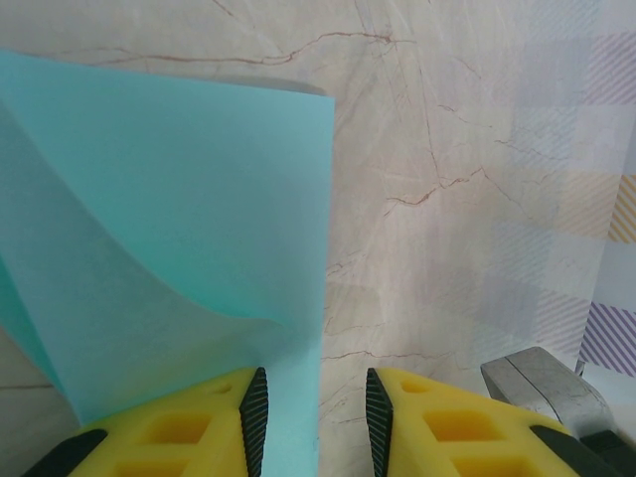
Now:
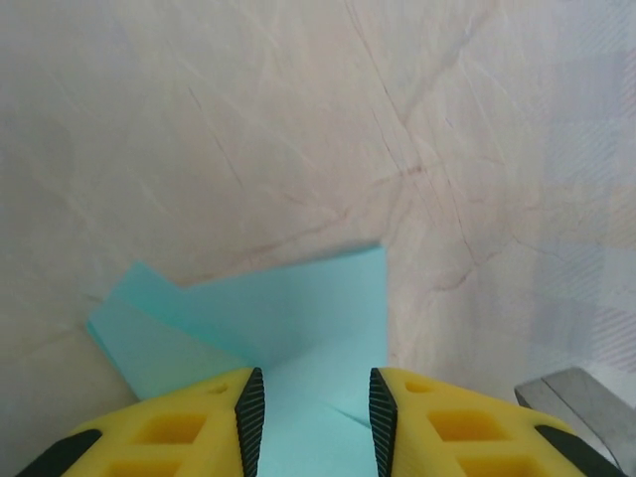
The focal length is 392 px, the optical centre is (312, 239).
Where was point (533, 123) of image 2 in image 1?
[513, 44]
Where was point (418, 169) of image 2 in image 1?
[387, 38]
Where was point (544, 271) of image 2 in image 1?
[506, 219]
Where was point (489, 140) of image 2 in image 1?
[468, 41]
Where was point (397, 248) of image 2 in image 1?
[353, 130]
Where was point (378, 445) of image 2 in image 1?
on the gripper
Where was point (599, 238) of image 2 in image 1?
[559, 201]
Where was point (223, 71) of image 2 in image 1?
out of view
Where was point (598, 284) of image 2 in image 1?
[552, 251]
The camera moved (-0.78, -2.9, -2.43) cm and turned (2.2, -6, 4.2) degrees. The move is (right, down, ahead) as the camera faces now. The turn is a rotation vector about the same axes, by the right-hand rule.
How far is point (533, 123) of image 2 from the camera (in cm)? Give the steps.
Same point in image 1: (513, 44)
Lens distortion: small
Without the rotation = (513, 44) rotated by (-2.2, 6, -4.2) degrees = (548, 35)
Shift in y = 35 - 123 = -88 px
Pixels from centre = 35 - 239 = -204 px
Depth = (focal length * move down - pixels from centre * move ahead) / shift = (392 * (-2.9) - (-204) * (-2.43)) / (-88) = (-1136.8 - 495.72) / (-88) = -1632.52 / (-88) = 18.6 cm
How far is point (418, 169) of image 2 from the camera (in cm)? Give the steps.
Same point in image 1: (387, 38)
Lens distortion: small
Without the rotation = (387, 38) rotated by (-2.2, 6, -4.2) degrees = (414, 46)
Shift in y = 46 - 169 = -123 px
Pixels from centre = 46 - 239 = -193 px
Depth = (focal length * move down - pixels from centre * move ahead) / shift = (392 * (-2.9) - (-193) * (-2.43)) / (-123) = (-1136.8 - 468.99) / (-123) = -1605.79 / (-123) = 13.1 cm
